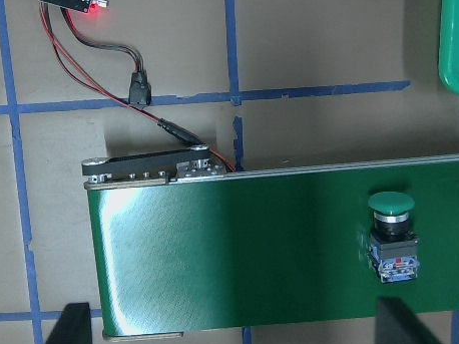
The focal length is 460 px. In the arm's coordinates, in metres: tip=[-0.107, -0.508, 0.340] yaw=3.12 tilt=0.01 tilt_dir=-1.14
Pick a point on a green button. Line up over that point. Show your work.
Green button: pixel (385, 202)
Going straight down, the gripper lands at: (209, 171)
Offset right in the image: about 0.161 m
Offset up in the image: about -0.029 m
Image right, in the arm's axes = (cos(yaw), sin(yaw)) = (cos(3.12), sin(3.12)) = (-1.000, 0.022)
Image up, in the arm's axes = (-sin(yaw), cos(yaw)) = (-0.022, -1.000)
Move = offset right * image right + offset up * image up = 0.161 * (-1.000, 0.022) + (-0.029) * (-0.022, -1.000) = (-0.160, 0.033) m
Goal = tip + move = (-0.107, -0.508) + (-0.160, 0.033) = (-0.267, -0.475) m
Distance to move = sqrt((-0.160)^2 + 0.033^2) = 0.163 m
Lined up already (within 0.02 m)? 0.163 >= 0.02, so no
